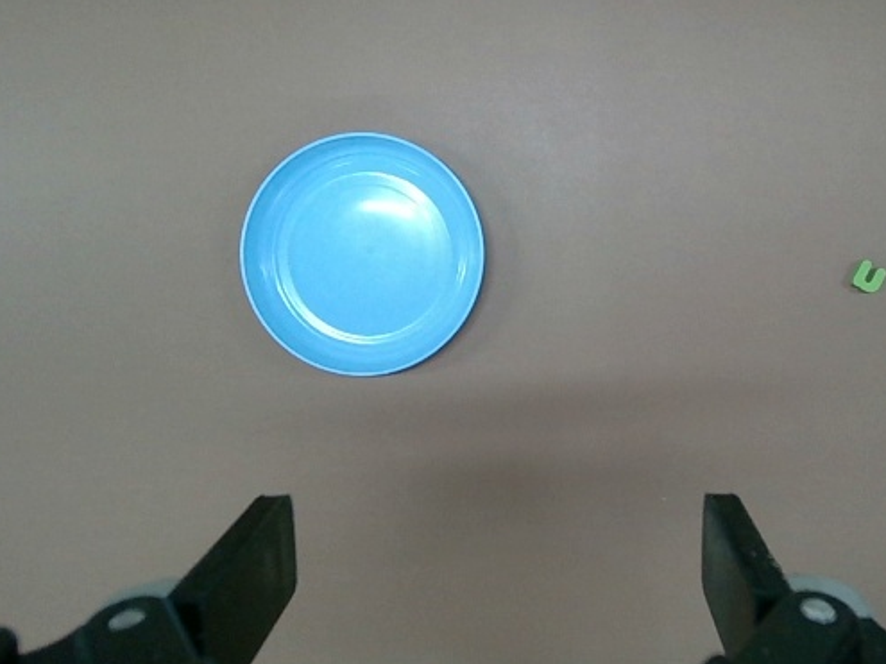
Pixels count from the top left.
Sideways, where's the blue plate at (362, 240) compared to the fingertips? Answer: left: 14.2cm
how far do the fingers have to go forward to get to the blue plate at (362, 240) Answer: 41.7cm
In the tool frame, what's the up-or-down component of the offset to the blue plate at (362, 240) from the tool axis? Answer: up: 3.2cm
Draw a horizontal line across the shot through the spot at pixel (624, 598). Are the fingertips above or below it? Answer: above
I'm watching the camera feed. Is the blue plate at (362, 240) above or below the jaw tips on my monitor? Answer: above
